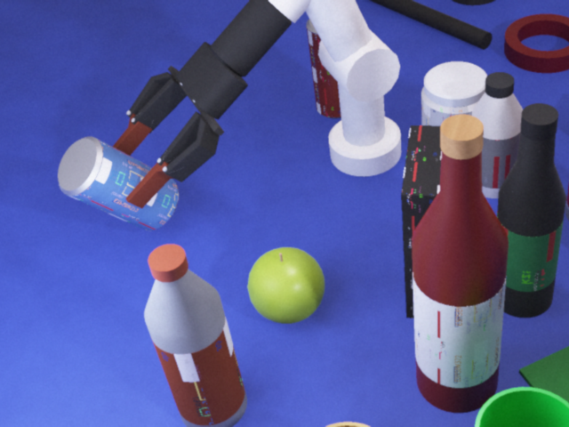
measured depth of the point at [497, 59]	117.8 cm
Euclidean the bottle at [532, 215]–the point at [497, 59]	47.5 cm
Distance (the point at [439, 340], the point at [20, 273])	50.9 cm
